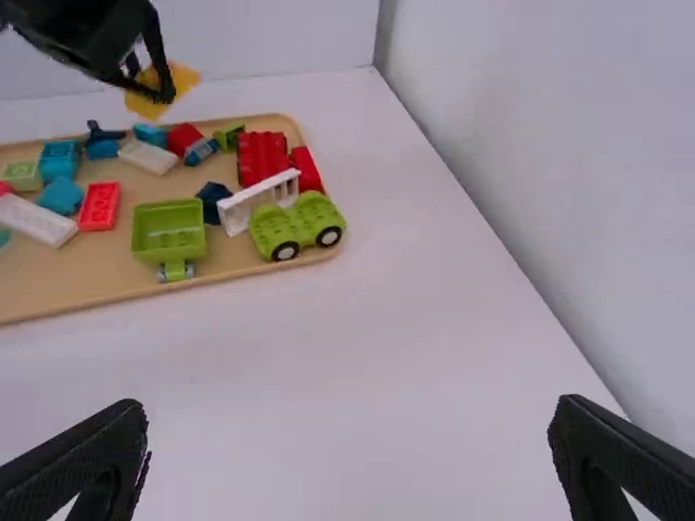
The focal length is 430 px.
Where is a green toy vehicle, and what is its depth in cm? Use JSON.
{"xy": [167, 227], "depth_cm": 42.4}
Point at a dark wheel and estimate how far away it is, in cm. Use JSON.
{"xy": [329, 238], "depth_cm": 44.3}
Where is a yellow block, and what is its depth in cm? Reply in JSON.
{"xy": [185, 76], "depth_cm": 37.2}
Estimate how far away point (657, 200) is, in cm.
33.0
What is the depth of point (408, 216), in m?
0.50
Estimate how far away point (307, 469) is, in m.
0.32
